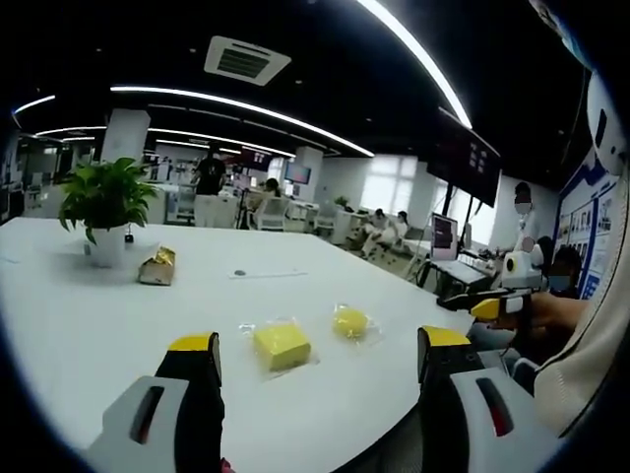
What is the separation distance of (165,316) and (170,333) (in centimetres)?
5.6

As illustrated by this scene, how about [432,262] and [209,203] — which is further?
[209,203]

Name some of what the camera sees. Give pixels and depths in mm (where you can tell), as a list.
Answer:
- white table (79, 325)
- potted plant (105, 207)
- gold packet (157, 265): 419 mm

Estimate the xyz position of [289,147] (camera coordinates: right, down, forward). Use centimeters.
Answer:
(-96.6, -295.1, 644.0)

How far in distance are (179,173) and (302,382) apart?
5.793 metres

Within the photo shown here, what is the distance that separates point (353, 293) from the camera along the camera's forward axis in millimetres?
694

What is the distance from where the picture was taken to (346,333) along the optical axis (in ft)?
1.449

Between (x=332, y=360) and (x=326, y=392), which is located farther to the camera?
(x=332, y=360)

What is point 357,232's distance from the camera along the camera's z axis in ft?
15.315

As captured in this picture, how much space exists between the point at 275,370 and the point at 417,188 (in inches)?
217.04

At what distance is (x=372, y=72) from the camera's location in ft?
7.073

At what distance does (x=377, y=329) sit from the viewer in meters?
0.494

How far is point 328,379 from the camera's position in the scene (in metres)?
0.306

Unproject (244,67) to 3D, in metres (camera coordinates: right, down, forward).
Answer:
(-0.930, -2.109, 1.845)

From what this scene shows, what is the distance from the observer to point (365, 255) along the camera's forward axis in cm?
412.5

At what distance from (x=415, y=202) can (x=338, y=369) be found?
5.343 m

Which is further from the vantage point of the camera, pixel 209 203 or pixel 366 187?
pixel 366 187

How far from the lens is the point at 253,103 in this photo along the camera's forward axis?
11.440 feet
